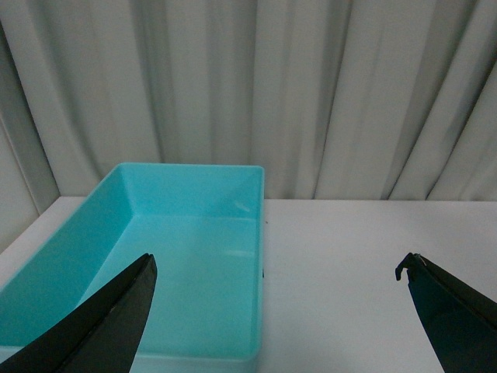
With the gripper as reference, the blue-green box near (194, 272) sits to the left.
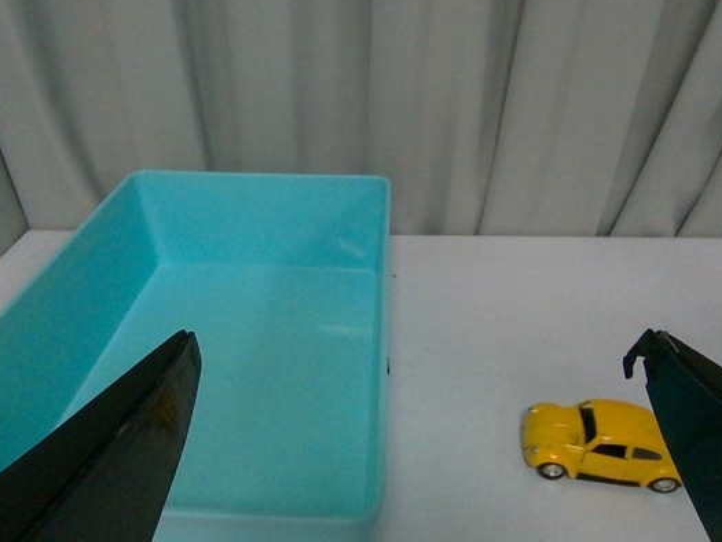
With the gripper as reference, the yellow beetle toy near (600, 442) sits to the right.
